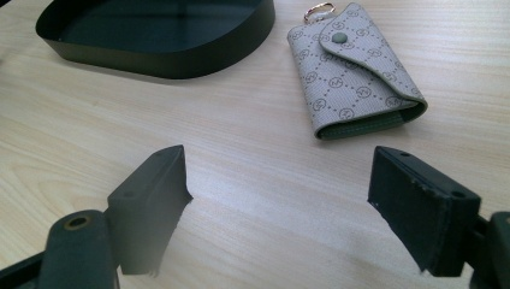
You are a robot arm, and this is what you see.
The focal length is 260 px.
To grasp the grey patterned key pouch, the gripper must open about 6 cm.
Along the camera's viewing axis, the grey patterned key pouch is 16 cm out.
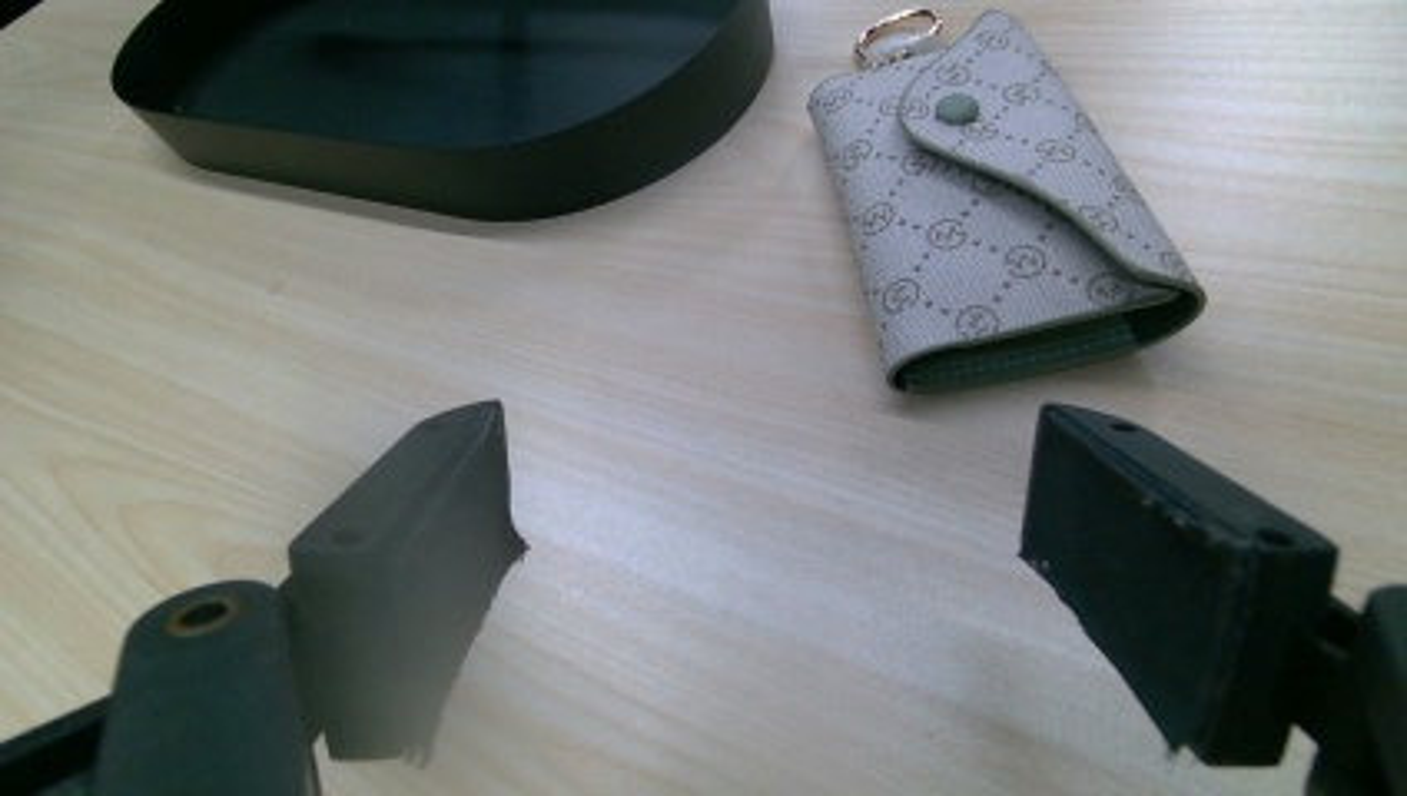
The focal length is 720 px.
Along the camera's viewing axis, the grey patterned key pouch is 16 cm out.
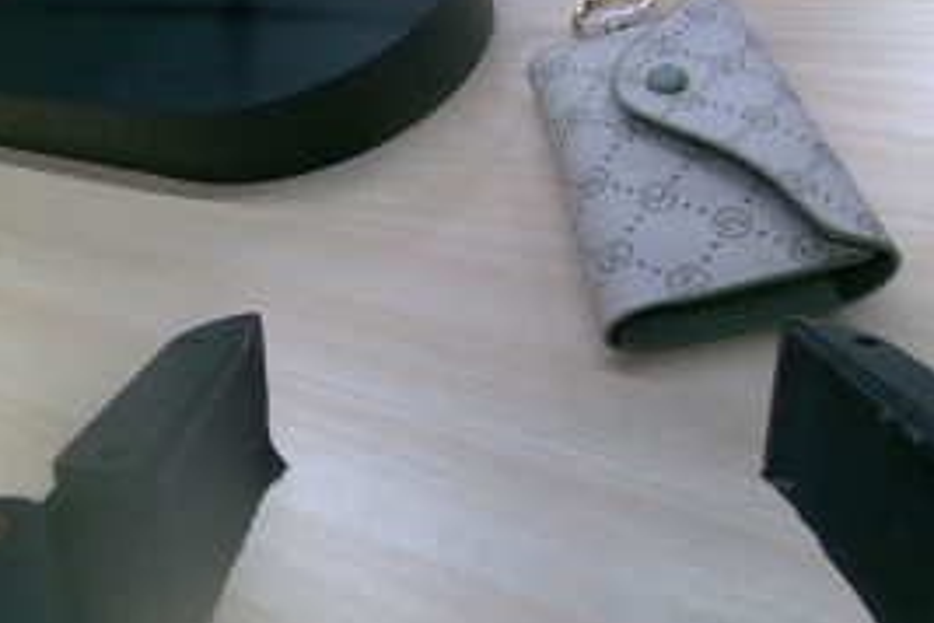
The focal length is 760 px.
Along the camera's viewing axis, the black oval tray is 30 cm out.
